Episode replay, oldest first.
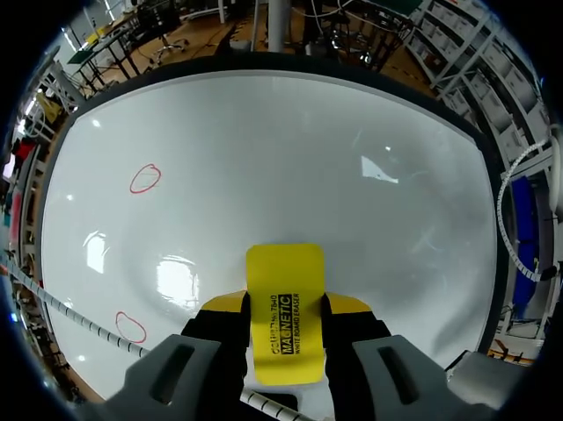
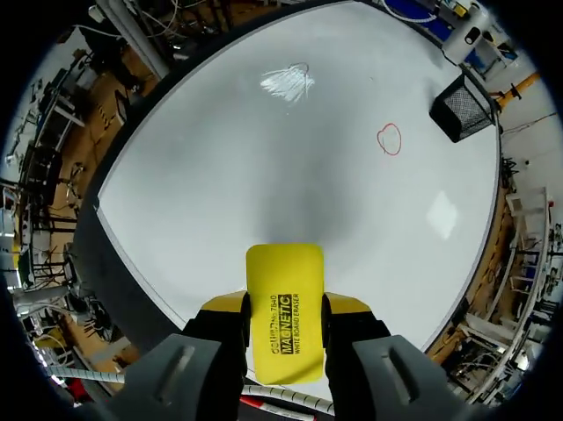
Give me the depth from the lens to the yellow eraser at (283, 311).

Around 95 mm

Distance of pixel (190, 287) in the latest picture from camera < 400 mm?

Yes

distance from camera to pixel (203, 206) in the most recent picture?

Around 193 mm

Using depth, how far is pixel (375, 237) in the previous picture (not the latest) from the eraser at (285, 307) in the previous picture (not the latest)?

Around 96 mm

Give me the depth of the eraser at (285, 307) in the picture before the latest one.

Around 98 mm

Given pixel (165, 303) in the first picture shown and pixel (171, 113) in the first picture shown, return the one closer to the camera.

Pixel (165, 303) in the first picture shown

